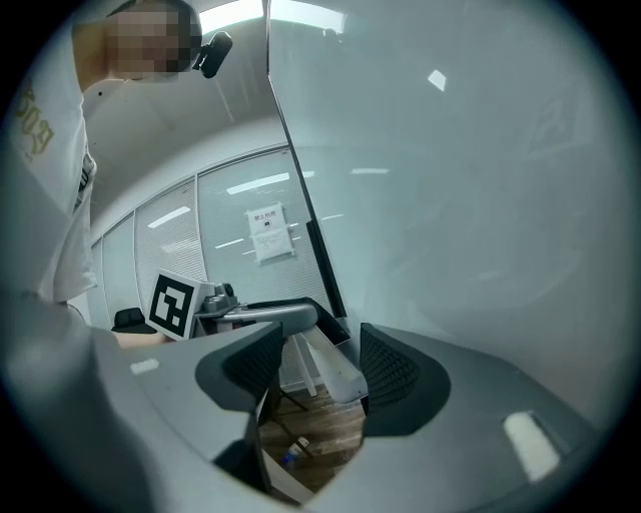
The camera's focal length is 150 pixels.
How much distance separates the camera from the spot at [341, 123]? Reply in plain English.
=> Somewhere near 98 millimeters.
How much deeper does the spot at [208, 157] sit in the image than the spot at [357, 286]? Reply in plain English.
=> Something like 1084 millimeters.
Please determine how far apart the spot at [208, 157] and the spot at [357, 286] are. Reply in plain English.
=> The distance is about 1984 millimeters.
